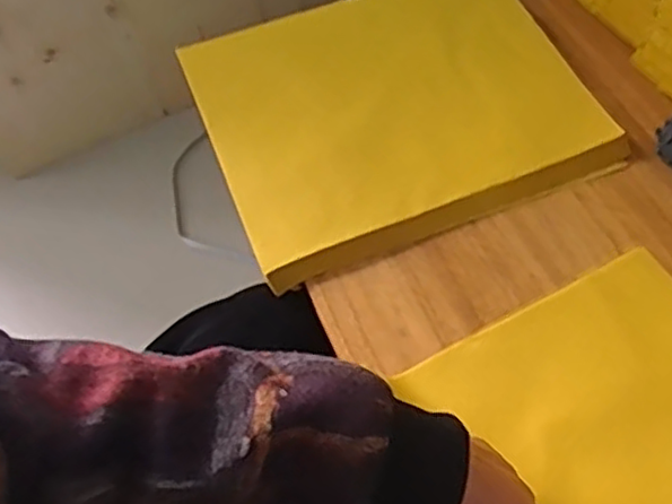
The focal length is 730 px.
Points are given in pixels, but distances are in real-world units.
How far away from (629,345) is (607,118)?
0.668 feet

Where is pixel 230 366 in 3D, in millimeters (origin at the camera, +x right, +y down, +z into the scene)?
(-45, 51, 332)

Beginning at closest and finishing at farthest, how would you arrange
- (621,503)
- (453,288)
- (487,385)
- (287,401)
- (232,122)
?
(287,401) → (621,503) → (487,385) → (453,288) → (232,122)

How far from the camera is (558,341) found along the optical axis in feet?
1.548

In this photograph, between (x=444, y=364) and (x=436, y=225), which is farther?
(x=436, y=225)

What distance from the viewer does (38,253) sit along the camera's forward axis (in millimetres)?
1232

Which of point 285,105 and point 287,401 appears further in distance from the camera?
point 285,105

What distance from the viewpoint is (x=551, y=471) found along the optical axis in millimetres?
426

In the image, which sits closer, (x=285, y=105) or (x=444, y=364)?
(x=444, y=364)

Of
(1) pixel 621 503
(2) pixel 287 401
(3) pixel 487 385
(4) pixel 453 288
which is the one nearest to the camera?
(2) pixel 287 401

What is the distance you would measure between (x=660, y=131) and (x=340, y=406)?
0.373 meters

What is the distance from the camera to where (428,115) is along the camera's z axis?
1.943 ft

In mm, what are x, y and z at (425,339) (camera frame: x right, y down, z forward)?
(62, 60, 491)

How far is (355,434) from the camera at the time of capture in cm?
31.8

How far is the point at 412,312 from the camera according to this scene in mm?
503

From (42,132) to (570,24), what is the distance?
82.3 cm

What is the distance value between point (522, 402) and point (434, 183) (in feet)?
0.593

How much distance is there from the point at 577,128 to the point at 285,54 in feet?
0.842

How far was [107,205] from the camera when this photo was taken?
118.4 cm

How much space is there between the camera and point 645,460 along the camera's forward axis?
423 mm

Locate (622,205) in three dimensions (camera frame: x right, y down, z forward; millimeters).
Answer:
(219, -35, 529)

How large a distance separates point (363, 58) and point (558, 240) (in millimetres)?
235

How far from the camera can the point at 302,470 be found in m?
0.318
